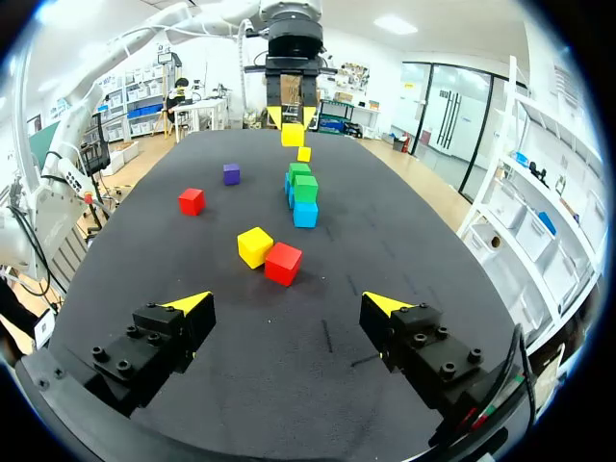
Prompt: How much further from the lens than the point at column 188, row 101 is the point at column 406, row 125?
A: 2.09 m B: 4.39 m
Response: A

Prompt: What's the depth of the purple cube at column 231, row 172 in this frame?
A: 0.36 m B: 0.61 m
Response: A

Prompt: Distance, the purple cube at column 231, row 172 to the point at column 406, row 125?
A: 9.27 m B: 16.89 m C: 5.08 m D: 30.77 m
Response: C

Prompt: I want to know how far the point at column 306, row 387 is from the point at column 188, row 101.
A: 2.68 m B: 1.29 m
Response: A

